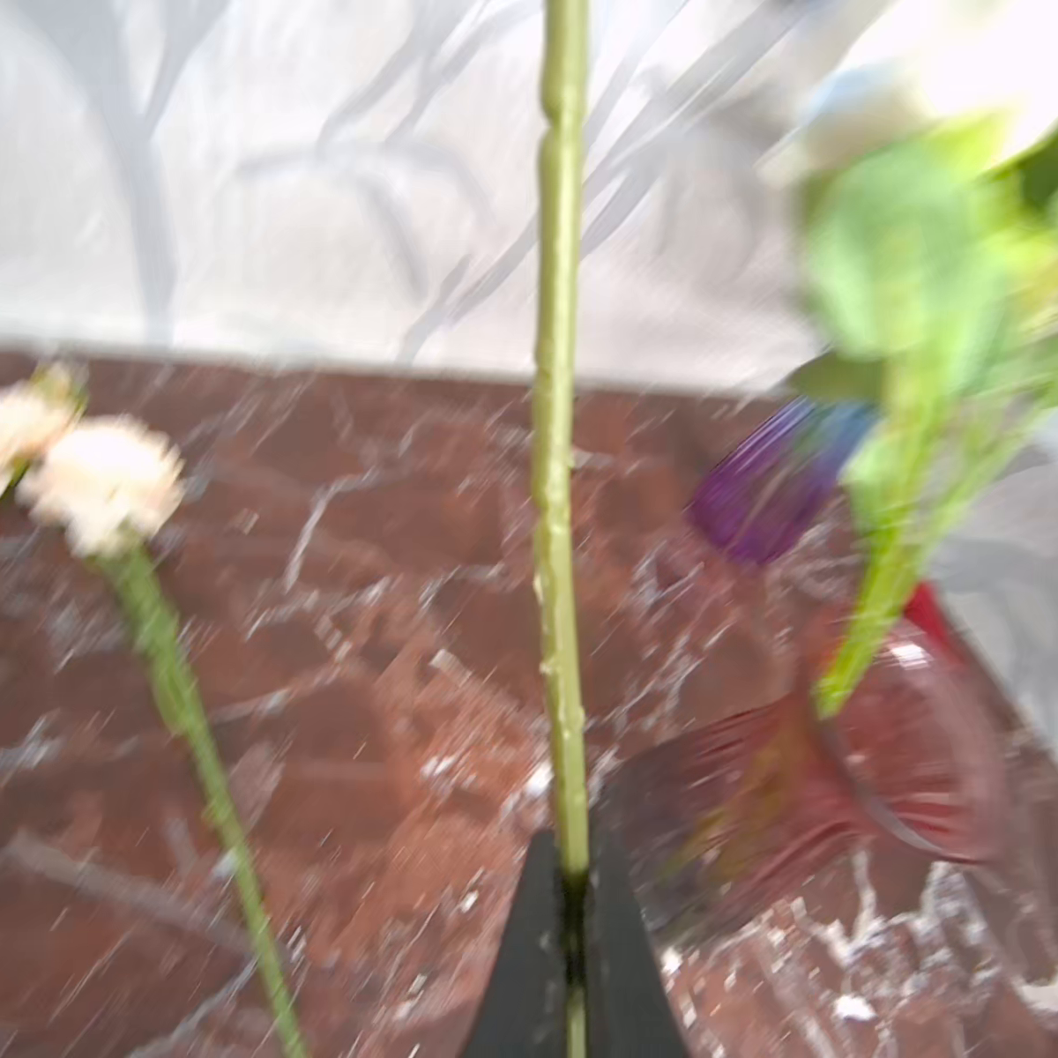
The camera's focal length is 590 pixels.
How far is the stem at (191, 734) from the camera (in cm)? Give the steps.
Actual size ≈ 24.6 cm
Edge pixels: (122, 552), (286, 982)
Size in pixels = √((286 - 122)² + (982 - 552)²) = 460 px
Distance = focal length × actual size / size in pixels = 590 × 24.6 / 460 = 31.6 cm
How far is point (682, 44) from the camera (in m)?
0.486
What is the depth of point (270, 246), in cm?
47.6
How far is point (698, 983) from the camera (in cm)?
35.4
